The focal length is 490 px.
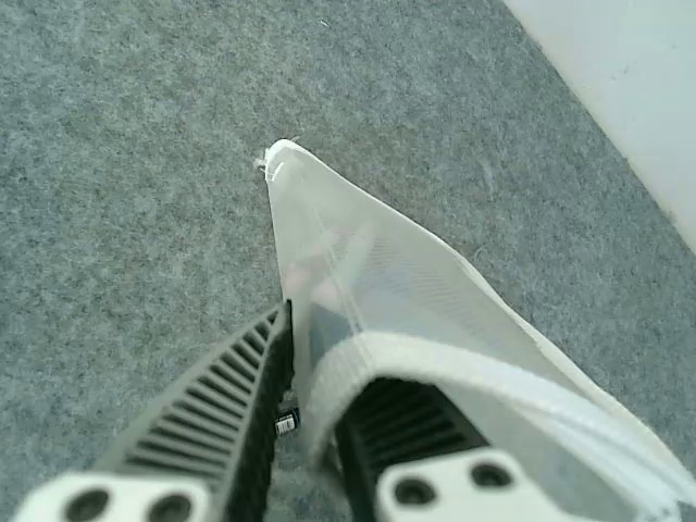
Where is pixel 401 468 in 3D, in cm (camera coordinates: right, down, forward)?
(0.8, 3.1, 7.5)

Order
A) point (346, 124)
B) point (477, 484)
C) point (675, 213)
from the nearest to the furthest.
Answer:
point (477, 484), point (346, 124), point (675, 213)

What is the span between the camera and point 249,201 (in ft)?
0.874

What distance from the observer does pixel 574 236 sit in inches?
14.28

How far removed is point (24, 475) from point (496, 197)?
0.308 metres

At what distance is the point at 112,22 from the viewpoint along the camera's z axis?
0.254 m

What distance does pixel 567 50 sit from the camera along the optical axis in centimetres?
37.2

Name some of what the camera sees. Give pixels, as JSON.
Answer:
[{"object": "pouch", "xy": [382, 272]}]

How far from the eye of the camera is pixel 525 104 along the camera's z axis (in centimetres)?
36.4

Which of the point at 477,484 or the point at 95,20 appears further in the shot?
the point at 95,20

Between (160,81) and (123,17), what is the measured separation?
37 millimetres

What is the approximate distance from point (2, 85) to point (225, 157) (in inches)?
4.16

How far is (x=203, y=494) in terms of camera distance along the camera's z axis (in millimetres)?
72

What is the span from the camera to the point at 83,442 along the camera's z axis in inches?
8.78

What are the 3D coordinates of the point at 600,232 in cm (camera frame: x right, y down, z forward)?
(19.2, -2.5, 37.5)

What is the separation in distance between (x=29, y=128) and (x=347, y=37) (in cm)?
18.8

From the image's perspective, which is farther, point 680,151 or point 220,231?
point 680,151

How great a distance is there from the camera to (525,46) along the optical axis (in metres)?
0.370
